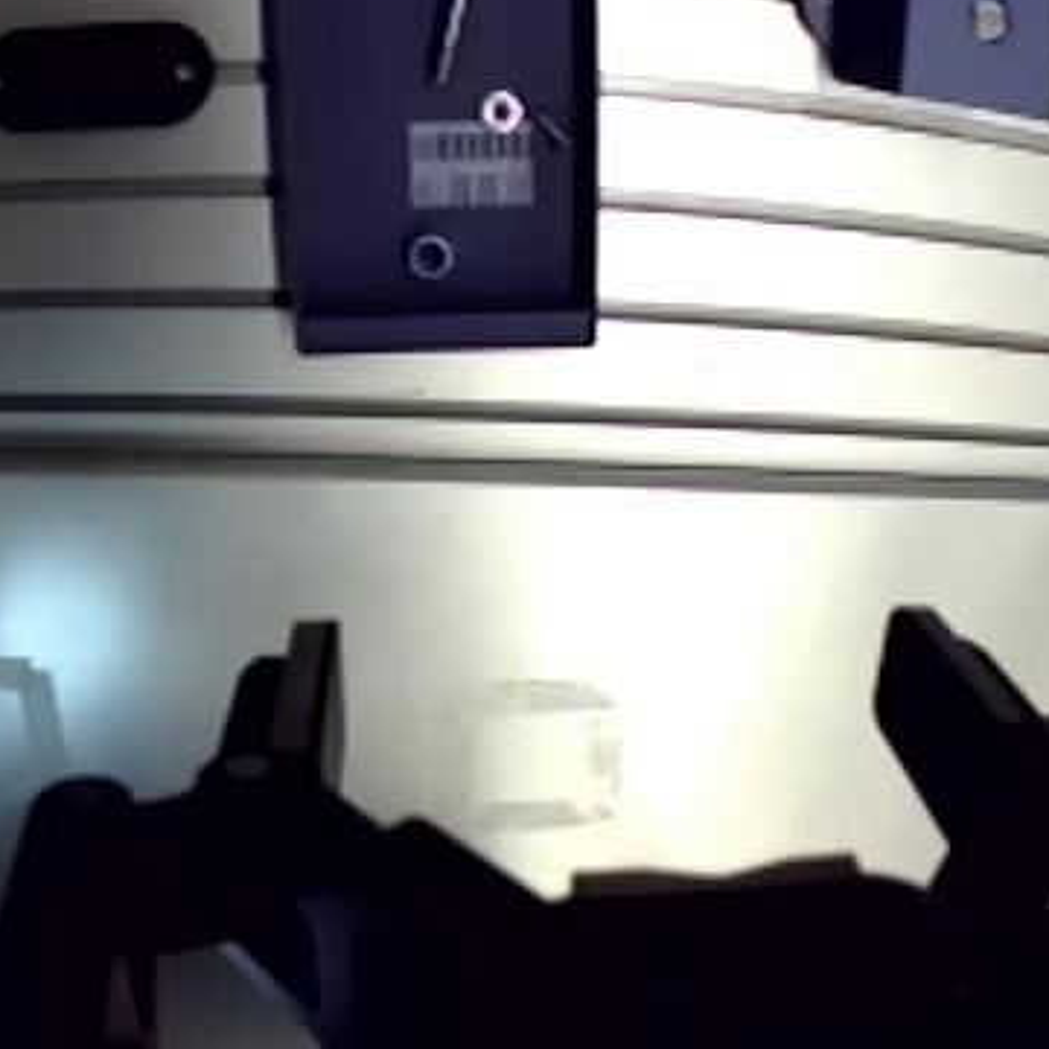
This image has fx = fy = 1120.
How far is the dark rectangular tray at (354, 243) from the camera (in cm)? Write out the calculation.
True size ≈ 13.1 cm
Edge pixels: (272, 155), (595, 148)
Size in pixels = √((595 - 272)² + (155 - 148)²) = 323 px
Distance from the camera = focal length × true size / size in pixels = 1120 × 13.1 / 323 = 45.4 cm
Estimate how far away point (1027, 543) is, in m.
0.527
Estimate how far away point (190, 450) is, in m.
0.507
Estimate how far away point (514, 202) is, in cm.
45.6
